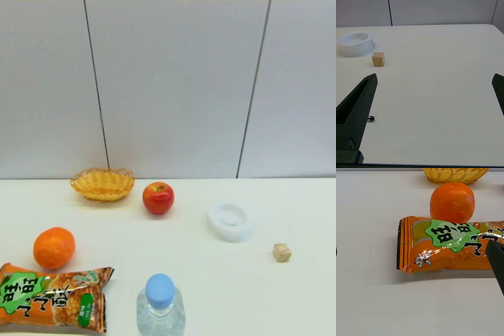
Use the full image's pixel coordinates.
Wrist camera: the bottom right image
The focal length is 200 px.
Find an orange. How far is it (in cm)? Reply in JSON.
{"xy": [452, 202], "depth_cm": 31.2}
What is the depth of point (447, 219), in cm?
32.6
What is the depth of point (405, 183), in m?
0.52
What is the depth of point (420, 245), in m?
0.27
